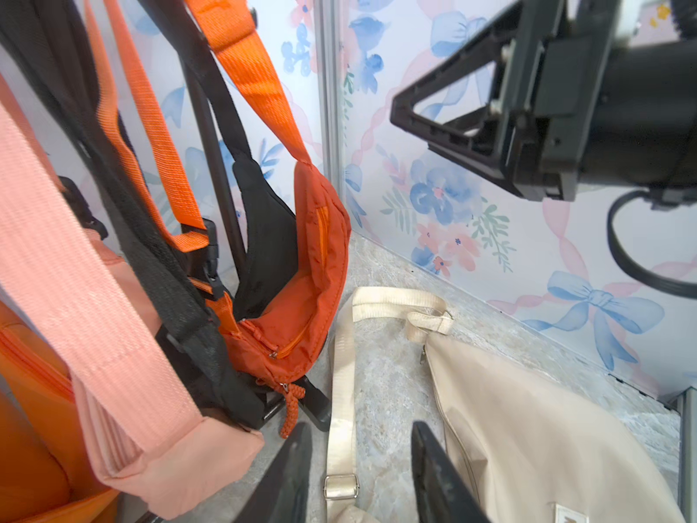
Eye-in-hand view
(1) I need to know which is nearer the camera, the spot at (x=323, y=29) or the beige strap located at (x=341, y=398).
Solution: the beige strap located at (x=341, y=398)
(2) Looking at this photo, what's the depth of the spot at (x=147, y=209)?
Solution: around 19.1 cm
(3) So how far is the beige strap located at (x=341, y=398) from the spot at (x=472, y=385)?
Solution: around 16.8 cm
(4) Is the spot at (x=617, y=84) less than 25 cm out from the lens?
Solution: yes
